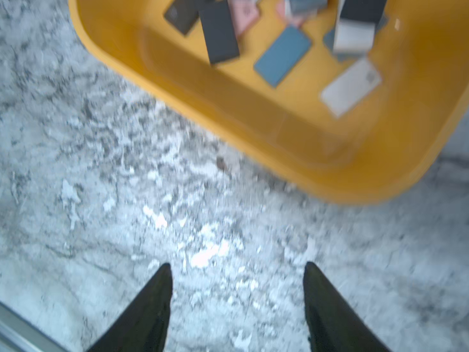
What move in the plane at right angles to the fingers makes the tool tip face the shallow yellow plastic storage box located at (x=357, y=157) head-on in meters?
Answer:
right by 0.096 m, up by 0.008 m
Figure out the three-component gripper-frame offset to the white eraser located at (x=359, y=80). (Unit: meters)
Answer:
right by 0.096 m, up by 0.060 m, forward by 0.117 m
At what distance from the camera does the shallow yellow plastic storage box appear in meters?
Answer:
0.175 m
